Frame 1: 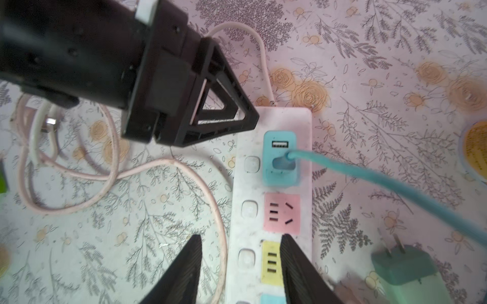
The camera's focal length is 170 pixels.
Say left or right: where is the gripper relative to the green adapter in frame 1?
Left
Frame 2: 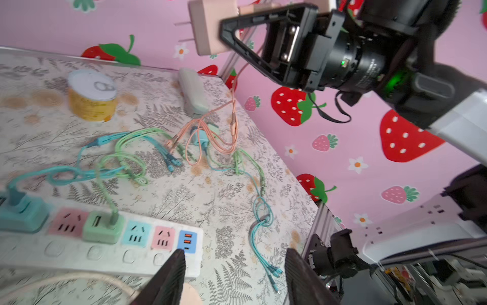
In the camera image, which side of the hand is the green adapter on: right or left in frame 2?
Left
